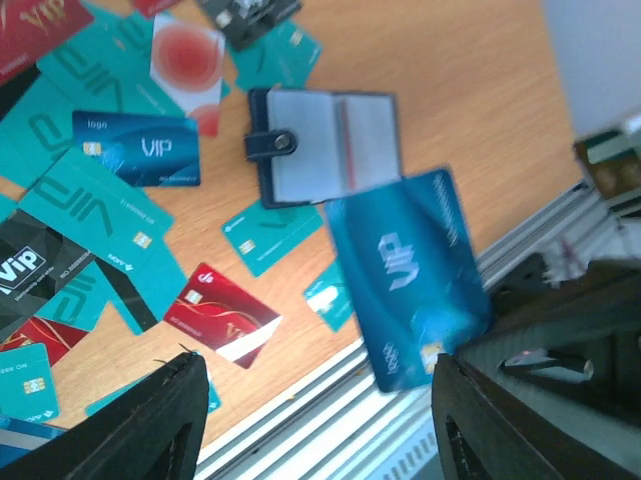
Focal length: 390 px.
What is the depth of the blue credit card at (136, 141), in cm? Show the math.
Actual size ≈ 5.2 cm
Endpoints: (134, 185), (138, 115)
Size in the image = √((138 - 134)² + (185 - 115)²) = 70 px
Depth = focal length × actual size / size in the image = 390 × 5.2 / 70 = 29.0 cm
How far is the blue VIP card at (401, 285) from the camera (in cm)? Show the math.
Actual size ≈ 5.1 cm
Endpoints: (352, 301), (475, 263)
Size in the image = √((475 - 352)² + (301 - 263)²) = 129 px
Depth = focal length × actual size / size in the image = 390 × 5.1 / 129 = 15.4 cm
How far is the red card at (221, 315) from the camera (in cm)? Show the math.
Actual size ≈ 8.3 cm
Endpoints: (184, 291), (264, 344)
Size in the image = √((264 - 184)² + (344 - 291)²) = 96 px
Depth = focal length × actual size / size in the image = 390 × 8.3 / 96 = 33.7 cm
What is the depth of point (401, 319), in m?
0.15
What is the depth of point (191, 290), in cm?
31.0
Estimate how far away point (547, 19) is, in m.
0.53
